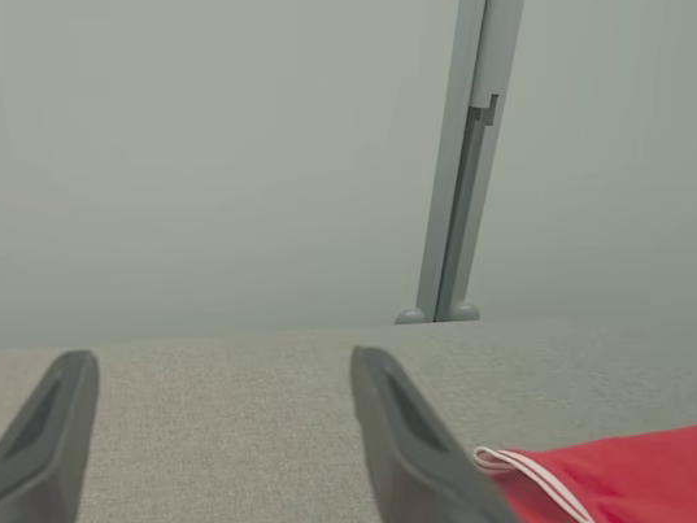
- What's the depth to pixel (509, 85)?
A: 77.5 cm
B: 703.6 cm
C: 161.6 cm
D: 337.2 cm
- A: 77.5 cm
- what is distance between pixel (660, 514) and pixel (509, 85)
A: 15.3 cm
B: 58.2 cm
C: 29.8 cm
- B: 58.2 cm
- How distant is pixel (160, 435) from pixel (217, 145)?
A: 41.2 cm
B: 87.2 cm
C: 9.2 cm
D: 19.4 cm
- A: 41.2 cm
